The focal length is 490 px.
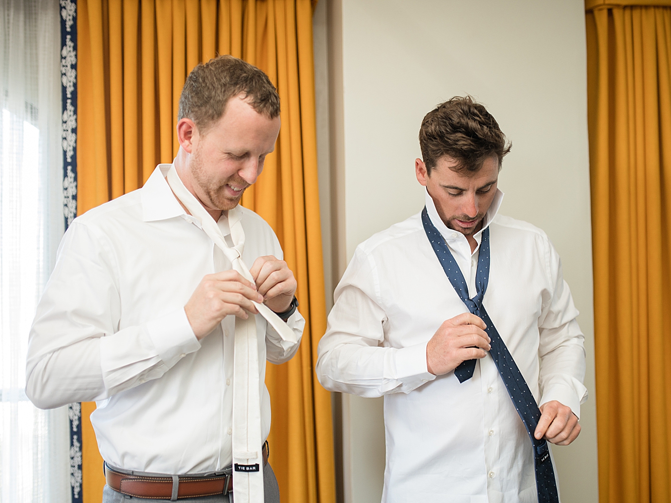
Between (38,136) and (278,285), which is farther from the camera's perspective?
(38,136)

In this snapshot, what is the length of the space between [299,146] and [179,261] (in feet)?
4.04

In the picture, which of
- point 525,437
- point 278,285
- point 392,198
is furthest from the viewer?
point 392,198

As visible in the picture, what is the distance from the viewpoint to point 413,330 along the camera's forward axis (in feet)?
5.35

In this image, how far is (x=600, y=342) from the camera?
240 centimetres

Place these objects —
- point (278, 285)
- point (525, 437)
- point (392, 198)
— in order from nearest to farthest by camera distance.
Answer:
point (278, 285)
point (525, 437)
point (392, 198)

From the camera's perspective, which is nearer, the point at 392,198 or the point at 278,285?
the point at 278,285

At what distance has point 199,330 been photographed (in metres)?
1.13

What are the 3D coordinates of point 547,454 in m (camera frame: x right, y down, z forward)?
(0.65, 0.62, 1.49)

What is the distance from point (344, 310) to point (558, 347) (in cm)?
78

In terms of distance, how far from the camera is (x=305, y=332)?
2357 millimetres

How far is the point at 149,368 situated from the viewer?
44.7 inches

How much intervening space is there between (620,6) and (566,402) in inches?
84.5

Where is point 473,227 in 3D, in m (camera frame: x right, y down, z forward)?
(0.47, -0.08, 1.66)

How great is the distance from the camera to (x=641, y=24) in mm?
2497

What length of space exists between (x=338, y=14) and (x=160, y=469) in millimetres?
2025

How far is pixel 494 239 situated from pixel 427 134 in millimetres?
452

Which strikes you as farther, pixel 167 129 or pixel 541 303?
pixel 167 129

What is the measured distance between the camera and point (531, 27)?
2315 mm

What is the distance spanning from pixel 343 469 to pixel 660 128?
2373 mm

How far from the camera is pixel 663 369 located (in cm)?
238

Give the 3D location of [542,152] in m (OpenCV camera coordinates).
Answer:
(0.98, -0.47, 2.29)

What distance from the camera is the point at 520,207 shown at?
2.29 m
